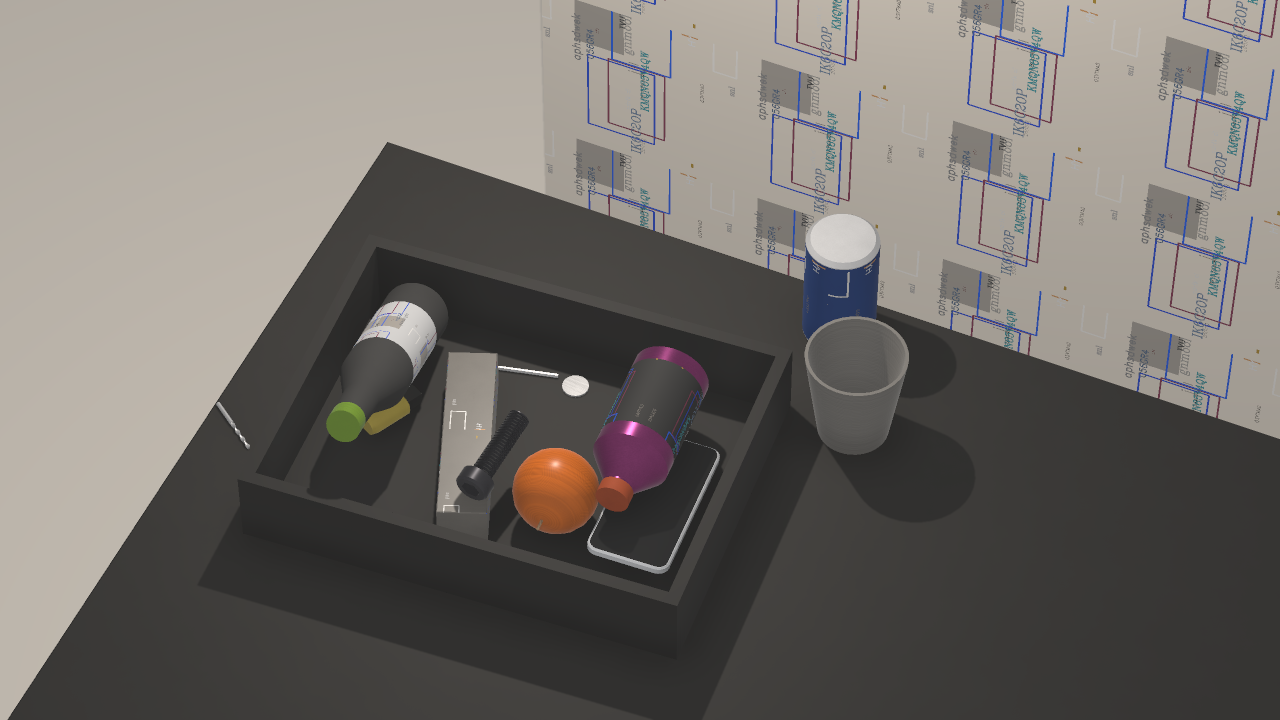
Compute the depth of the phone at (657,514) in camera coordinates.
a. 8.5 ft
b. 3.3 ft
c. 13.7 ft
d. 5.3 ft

c

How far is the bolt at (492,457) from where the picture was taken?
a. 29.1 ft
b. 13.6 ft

b

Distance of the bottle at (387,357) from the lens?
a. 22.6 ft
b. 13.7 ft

b

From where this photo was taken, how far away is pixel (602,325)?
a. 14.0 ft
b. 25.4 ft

a

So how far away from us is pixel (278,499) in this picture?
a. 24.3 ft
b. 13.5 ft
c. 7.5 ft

b

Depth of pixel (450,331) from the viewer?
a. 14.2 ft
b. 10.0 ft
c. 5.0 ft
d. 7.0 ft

a

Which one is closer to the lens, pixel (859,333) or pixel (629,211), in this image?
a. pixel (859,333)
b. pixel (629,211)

a

